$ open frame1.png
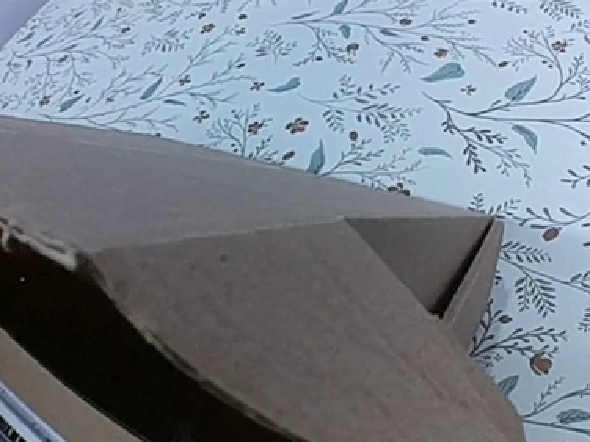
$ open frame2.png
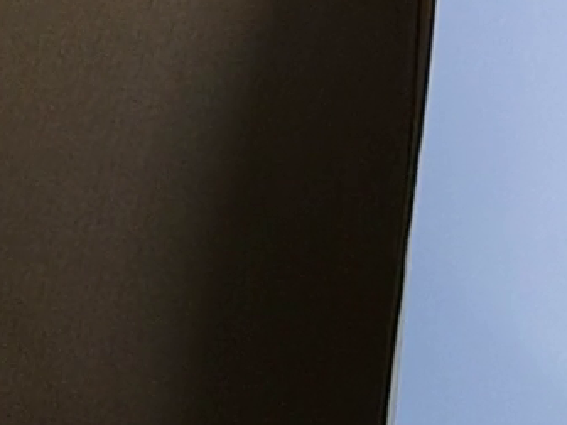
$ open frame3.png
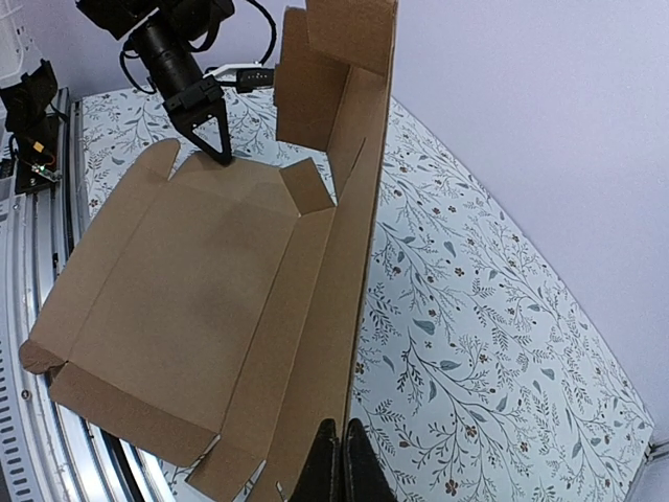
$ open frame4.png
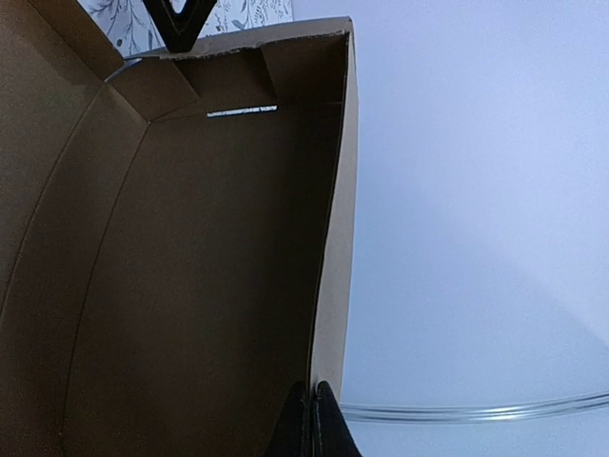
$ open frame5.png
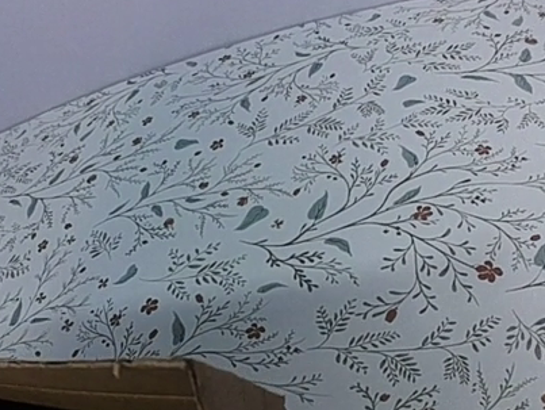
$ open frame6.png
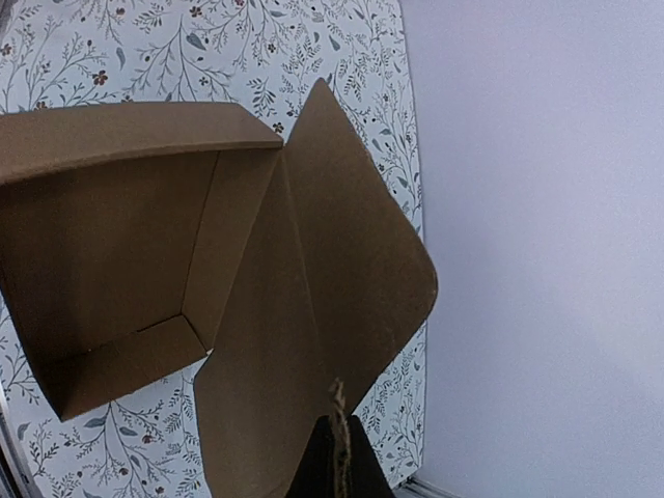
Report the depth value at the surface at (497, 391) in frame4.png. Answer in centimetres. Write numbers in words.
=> Sixty-two centimetres.
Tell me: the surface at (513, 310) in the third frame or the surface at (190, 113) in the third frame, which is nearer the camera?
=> The surface at (190, 113) in the third frame.
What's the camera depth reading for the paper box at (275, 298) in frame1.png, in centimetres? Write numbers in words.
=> Eight centimetres.
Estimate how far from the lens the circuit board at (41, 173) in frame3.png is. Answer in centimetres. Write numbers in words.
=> Thirty-nine centimetres.
